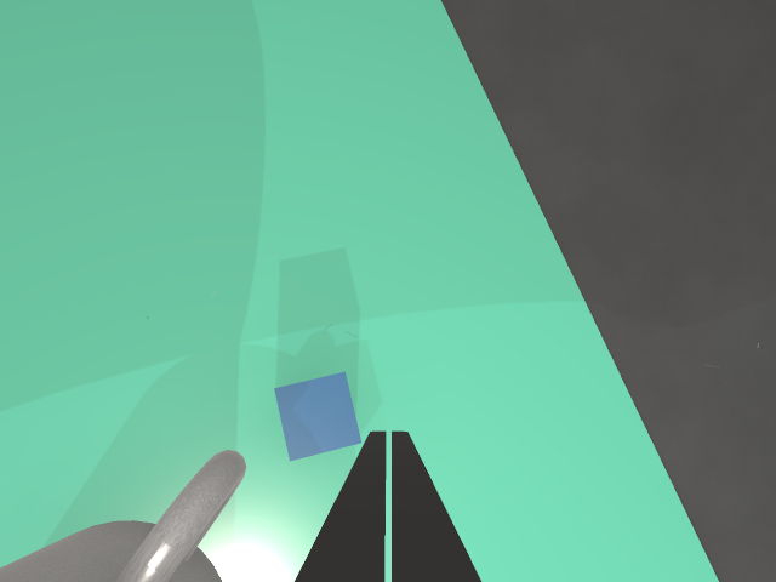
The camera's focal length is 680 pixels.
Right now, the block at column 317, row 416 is 0.115 m from the gripper tips.
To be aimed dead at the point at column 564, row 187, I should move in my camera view up.
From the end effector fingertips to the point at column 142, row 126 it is 0.198 m.
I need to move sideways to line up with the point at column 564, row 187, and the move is 0.073 m to the right.
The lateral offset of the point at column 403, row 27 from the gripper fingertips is 0.005 m to the right.
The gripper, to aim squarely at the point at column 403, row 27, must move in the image up.
